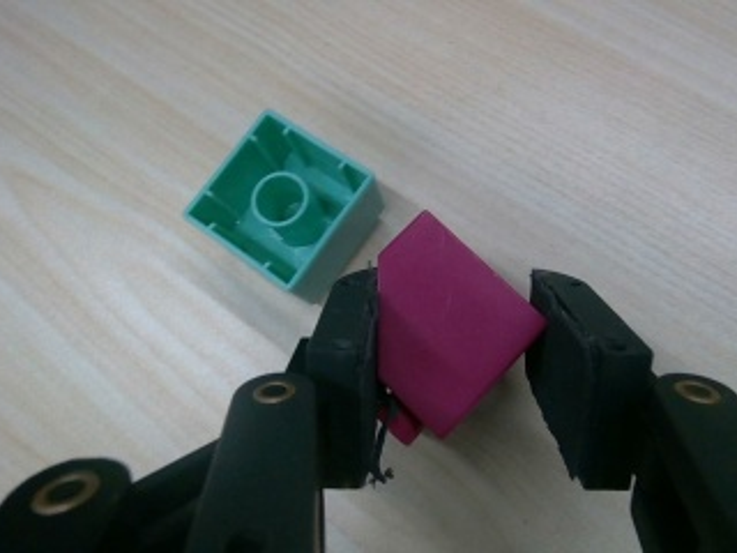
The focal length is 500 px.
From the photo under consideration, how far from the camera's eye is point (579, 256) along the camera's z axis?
0.12 metres

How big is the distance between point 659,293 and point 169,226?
13.0 cm

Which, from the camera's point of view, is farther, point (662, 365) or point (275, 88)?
point (275, 88)

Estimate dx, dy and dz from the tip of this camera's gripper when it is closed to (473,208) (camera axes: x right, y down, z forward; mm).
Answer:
(8, -24, 18)

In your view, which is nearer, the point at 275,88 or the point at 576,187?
the point at 576,187

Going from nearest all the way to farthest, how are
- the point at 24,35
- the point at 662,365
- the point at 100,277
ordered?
the point at 662,365 < the point at 100,277 < the point at 24,35

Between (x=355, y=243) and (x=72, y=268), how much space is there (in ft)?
0.27

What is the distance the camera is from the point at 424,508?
0.12 m

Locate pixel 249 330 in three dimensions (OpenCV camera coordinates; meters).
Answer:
(-0.030, 0.014, 0.132)

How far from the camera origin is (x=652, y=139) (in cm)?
12.5

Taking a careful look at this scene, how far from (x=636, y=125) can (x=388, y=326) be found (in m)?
0.09

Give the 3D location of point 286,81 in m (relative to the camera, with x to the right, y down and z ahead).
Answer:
(-0.023, -0.056, 0.148)

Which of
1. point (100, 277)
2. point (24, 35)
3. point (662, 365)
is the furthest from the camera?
point (24, 35)

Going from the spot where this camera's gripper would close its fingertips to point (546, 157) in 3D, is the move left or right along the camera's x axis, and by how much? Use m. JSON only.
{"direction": "right", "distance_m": 0.028}

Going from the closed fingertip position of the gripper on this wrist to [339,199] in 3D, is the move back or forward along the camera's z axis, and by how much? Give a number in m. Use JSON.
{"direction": "forward", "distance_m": 0.019}

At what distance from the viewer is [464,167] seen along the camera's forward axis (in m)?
0.13

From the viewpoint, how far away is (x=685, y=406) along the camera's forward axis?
0.06 meters

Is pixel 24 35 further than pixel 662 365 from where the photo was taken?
Yes

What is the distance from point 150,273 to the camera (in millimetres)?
140

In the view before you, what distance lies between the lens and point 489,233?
5.00 inches

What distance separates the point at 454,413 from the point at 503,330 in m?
0.02

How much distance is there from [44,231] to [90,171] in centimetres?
2.1

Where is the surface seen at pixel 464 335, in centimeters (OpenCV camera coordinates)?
(1.7, 1.0, 8.7)

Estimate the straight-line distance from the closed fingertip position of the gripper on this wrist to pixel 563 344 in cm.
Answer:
3.6

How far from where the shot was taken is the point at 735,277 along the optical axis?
0.11m

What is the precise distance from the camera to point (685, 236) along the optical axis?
118mm

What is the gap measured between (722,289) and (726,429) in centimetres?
7.5
